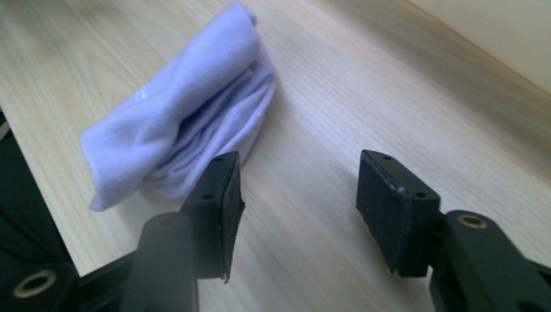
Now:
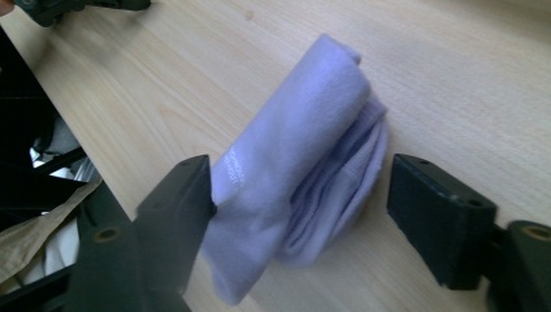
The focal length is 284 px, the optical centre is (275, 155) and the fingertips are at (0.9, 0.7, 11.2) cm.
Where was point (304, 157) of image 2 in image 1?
[194, 81]
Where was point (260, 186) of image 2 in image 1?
[153, 99]
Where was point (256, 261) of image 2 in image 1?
[132, 167]
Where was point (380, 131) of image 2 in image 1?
[267, 88]
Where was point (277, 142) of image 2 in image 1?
[175, 68]
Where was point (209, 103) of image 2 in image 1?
[138, 58]
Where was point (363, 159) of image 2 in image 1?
[248, 104]
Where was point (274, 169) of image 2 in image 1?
[168, 88]
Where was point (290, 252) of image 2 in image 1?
[173, 177]
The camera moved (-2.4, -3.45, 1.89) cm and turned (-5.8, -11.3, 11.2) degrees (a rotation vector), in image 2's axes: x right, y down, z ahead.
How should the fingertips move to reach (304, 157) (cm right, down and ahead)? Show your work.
In image 1: (194, 81)
Lens distortion: small
With the camera's turn undone = (194, 81) rotated by (5.8, 11.3, -11.2) degrees = (235, 65)
Disparity in y = 65 - 157 = -92 px
Pixels from centre = 65 - 155 = -90 px
Depth = (focal length * move down - pixels from centre * move ahead) / disparity = (284 * (-3.45) - (-90) * 1.89) / (-92) = (-979.8 - (-170.1)) / (-92) = -809.7 / (-92) = 8.8 cm
Right of the camera = (x - centre x) * depth / focal length = (304 - 275) * 8.8 / 284 = 0.9 cm
Down from the camera = (y - centre y) * depth / focal length = (157 - 155) * 8.8 / 284 = 0.1 cm
Offset = (right, down, depth) - fingertips = (0.9, 0.1, 8.8) - (0.9, 0.7, 11.2) = (0.0, -0.6, -2.4) cm
Between the fingers? maybe
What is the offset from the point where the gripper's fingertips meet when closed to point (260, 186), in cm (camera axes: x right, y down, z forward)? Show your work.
In image 1: (153, 99)
Lens distortion: small
With the camera's turn undone = (153, 99) rotated by (5.8, 11.3, -11.2) degrees = (202, 92)
Disparity in y = 92 - 186 = -94 px
Pixels from centre = 92 - 155 = -63 px
Depth = (focal length * move down - pixels from centre * move ahead) / disparity = (284 * (-3.45) - (-63) * 1.89) / (-94) = (-979.8 - (-119.07)) / (-94) = -860.73 / (-94) = 9.2 cm
Right of the camera = (x - centre x) * depth / focal length = (260 - 275) * 9.2 / 284 = -0.5 cm
Down from the camera = (y - centre y) * depth / focal length = (186 - 155) * 9.2 / 284 = 1.0 cm
Offset = (right, down, depth) - fingertips = (-0.5, 1.0, 9.2) - (0.9, 0.7, 11.2) = (-1.4, 0.3, -2.0) cm
Between the fingers? yes
